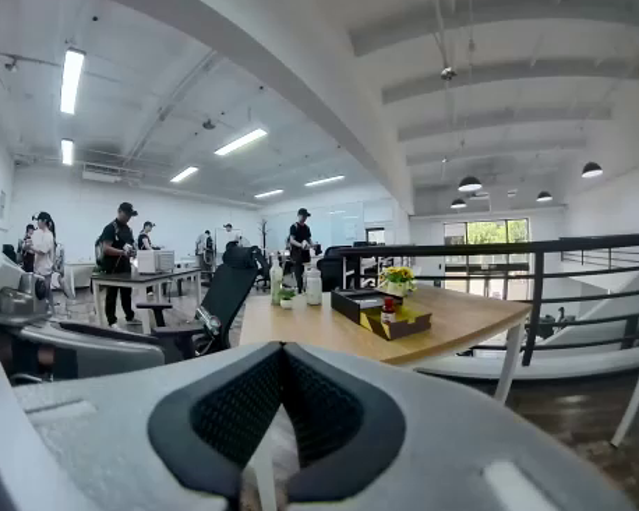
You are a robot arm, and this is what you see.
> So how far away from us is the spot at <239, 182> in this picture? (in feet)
19.2
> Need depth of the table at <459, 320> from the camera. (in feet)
2.4
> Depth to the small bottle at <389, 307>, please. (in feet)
2.3
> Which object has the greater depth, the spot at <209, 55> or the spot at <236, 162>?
spot at <236, 162>
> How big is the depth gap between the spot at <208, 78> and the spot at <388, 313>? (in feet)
5.1
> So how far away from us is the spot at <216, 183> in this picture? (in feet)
18.2
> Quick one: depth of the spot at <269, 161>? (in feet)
17.9
